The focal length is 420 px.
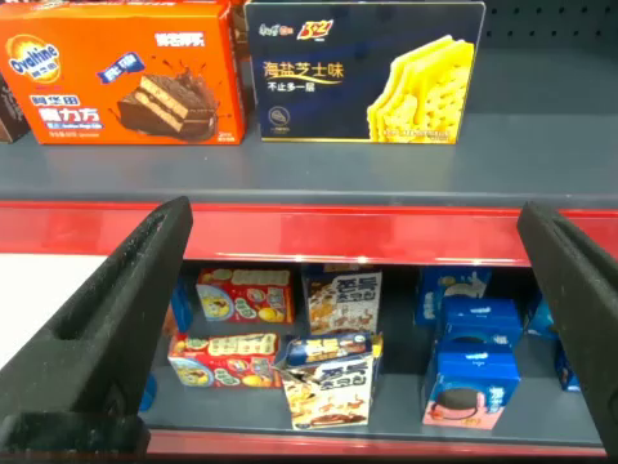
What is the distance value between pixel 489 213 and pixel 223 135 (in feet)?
0.672

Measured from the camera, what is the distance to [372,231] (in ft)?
0.928

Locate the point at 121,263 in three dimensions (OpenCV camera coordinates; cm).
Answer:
(-4.3, 0.7, 9.7)

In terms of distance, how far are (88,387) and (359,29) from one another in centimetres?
27.4

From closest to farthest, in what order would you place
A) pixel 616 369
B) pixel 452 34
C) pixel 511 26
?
pixel 616 369 < pixel 452 34 < pixel 511 26

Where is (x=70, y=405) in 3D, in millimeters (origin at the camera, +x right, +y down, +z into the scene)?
(-38, 27, 66)

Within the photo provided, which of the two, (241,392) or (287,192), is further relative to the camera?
(241,392)

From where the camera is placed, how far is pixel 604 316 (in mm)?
84

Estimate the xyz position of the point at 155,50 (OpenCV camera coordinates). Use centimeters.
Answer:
(-10.5, -12.4, 29.1)

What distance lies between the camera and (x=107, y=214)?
28.8 centimetres

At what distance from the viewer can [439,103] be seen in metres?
0.311

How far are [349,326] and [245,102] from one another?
34.8cm

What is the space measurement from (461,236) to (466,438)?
387mm

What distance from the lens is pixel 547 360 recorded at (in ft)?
2.042

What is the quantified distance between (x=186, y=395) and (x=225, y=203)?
39.3 cm

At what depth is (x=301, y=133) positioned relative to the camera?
1.089 feet

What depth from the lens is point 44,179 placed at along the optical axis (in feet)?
1.008

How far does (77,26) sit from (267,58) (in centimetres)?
12.7

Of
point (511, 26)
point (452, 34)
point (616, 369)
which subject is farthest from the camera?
point (511, 26)

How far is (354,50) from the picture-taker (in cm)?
28.9

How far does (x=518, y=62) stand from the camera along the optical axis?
459 mm

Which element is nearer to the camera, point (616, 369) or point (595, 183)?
point (616, 369)

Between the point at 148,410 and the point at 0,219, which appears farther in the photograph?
the point at 148,410
